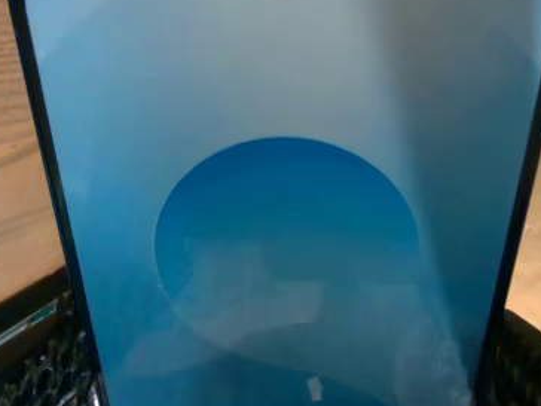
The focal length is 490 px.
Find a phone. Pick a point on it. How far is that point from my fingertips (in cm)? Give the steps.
Where the fingertips would meet: pixel (286, 333), depth: about 9.5 cm
Phone: pixel (293, 81), depth: about 6.9 cm
Forward = object depth - fingertip depth = 6.9 - 9.5 = -2.6 cm
Right of the fingertips: about 0.1 cm
Down from the fingertips: about -4.5 cm
Straight-line distance = sqrt(forward^2 + right^2 + down^2) = sqrt((-2.6)^2 + 0.1^2 + (-4.5)^2) = 5.2 cm
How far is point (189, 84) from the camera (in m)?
0.069
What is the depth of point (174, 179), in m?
0.074
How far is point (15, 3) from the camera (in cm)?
6.5
